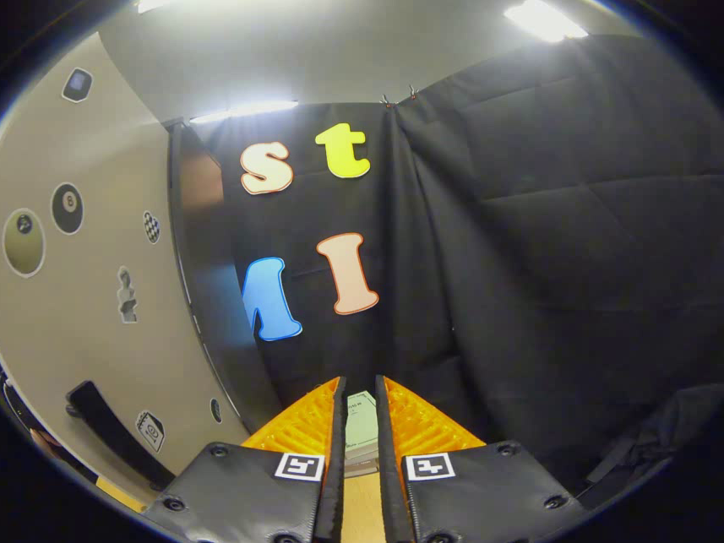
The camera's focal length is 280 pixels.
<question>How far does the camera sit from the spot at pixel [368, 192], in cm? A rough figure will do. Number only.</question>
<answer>98</answer>
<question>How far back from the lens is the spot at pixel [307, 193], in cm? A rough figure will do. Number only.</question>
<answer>92</answer>
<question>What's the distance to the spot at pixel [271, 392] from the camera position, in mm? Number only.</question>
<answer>666</answer>
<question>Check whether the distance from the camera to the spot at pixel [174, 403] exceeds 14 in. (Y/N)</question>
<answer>N</answer>
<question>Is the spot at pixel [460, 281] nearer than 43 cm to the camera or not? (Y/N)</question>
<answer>N</answer>
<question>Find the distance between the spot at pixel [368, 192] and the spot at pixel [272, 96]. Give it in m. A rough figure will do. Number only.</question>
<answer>0.69</answer>
